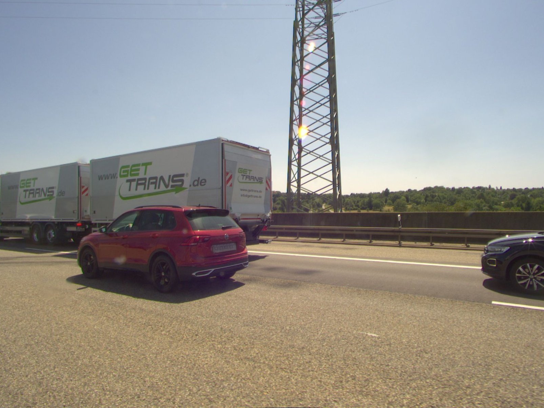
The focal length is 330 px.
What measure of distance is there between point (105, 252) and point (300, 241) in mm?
10586

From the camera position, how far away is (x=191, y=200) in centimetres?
1082

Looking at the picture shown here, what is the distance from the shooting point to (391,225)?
1582cm

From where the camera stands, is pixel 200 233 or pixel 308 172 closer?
pixel 200 233

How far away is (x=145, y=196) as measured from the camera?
12.4 metres

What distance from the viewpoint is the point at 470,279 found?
24.0ft

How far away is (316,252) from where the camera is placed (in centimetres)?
1293

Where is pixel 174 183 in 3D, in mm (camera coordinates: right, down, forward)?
(-3251, -674, 11381)

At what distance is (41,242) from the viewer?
1698 cm

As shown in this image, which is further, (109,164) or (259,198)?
(109,164)

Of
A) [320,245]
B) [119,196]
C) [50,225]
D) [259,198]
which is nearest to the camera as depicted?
[259,198]

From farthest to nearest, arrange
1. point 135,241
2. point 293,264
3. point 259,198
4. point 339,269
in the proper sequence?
point 259,198 > point 293,264 > point 339,269 > point 135,241

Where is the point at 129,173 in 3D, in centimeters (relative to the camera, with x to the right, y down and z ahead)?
(-529, -108, 1267)

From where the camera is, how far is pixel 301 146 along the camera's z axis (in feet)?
161

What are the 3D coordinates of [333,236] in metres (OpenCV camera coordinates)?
(3.28, 1.66, 17.48)

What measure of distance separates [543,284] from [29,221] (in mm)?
23077

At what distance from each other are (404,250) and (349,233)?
3137 millimetres

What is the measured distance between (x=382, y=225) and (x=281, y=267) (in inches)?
341

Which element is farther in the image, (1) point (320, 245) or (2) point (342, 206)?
(2) point (342, 206)

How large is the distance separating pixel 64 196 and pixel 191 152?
815 cm

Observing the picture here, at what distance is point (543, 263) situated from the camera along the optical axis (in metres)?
5.69

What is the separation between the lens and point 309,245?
15.5 m

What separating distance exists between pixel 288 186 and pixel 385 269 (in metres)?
35.2
